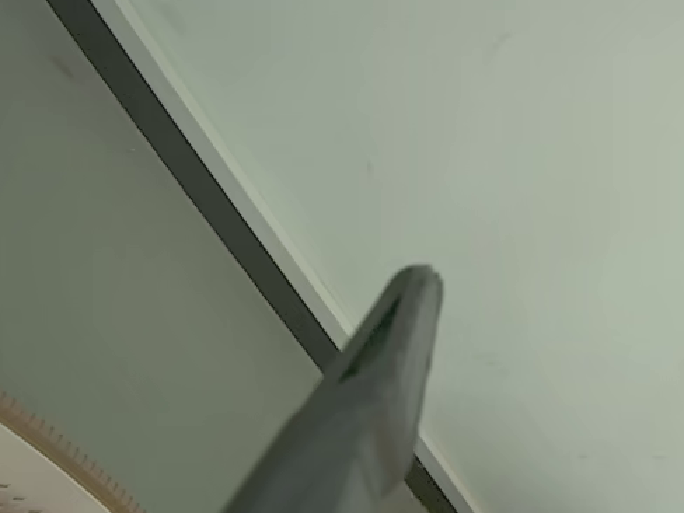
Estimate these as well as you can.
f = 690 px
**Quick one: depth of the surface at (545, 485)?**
91 centimeters.

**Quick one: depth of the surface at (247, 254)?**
82 centimeters.

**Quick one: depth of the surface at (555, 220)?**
68 centimeters.

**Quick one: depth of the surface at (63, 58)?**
72 centimeters.

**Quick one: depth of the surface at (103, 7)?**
69 centimeters.

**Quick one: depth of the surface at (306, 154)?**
73 centimeters.

